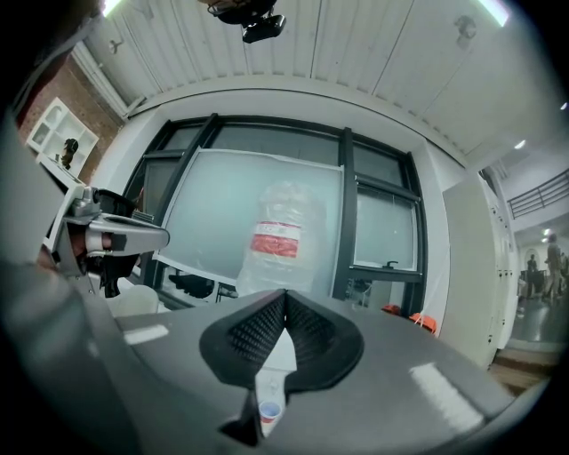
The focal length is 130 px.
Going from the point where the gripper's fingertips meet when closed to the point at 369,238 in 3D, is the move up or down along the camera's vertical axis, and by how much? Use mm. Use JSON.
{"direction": "down", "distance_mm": 69}

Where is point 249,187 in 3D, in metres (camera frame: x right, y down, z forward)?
(-0.335, -0.331, 1.159)

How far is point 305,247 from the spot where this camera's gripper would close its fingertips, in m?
0.31

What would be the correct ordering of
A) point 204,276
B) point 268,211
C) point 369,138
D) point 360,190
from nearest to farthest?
1. point 268,211
2. point 204,276
3. point 360,190
4. point 369,138

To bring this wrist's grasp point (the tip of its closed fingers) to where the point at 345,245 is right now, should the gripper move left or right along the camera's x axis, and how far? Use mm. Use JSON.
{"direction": "right", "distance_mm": 460}

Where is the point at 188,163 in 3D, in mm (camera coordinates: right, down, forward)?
(-1054, -661, 1171)

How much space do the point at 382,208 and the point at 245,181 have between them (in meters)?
1.33

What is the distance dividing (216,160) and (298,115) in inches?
40.95

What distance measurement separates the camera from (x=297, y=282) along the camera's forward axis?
0.39 m

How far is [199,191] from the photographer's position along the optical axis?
3.744ft

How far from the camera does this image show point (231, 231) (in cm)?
106.4

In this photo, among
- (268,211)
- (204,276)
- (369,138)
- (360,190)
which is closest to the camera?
(268,211)

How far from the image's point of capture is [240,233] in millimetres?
1063

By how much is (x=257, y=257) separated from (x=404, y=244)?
1420mm

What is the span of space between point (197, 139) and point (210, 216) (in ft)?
3.13

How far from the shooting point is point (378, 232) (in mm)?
1084

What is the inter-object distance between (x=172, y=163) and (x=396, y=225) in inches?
98.52

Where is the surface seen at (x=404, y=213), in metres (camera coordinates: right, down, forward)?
(1.229, -0.116, 1.140)

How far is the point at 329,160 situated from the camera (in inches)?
53.70

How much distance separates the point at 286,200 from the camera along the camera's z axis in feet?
1.35

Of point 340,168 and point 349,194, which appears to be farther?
point 340,168

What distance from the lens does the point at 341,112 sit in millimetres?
1131

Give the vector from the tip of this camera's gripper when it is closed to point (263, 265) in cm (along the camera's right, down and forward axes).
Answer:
(-6.1, 6.7, 27.9)

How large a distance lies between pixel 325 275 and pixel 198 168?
159.7cm

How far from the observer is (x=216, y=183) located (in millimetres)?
1163

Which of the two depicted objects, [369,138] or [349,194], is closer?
[349,194]

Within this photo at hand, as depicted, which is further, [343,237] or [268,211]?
[343,237]
